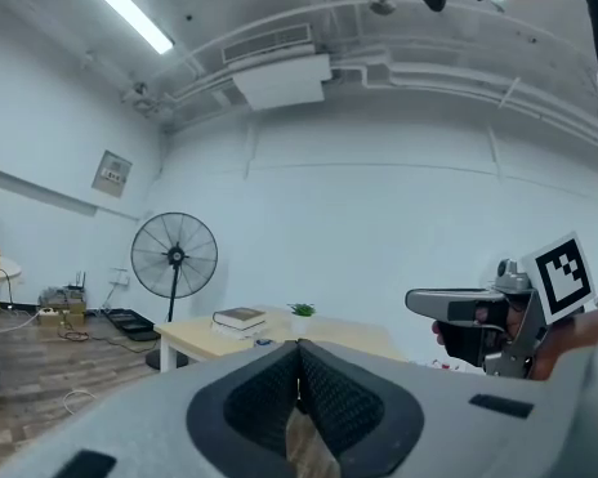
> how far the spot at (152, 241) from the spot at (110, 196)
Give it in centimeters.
about 147.3 cm
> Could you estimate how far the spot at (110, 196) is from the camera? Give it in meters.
about 1.927 m
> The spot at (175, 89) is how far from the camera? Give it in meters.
about 1.946 m
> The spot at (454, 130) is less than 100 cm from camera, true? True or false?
false
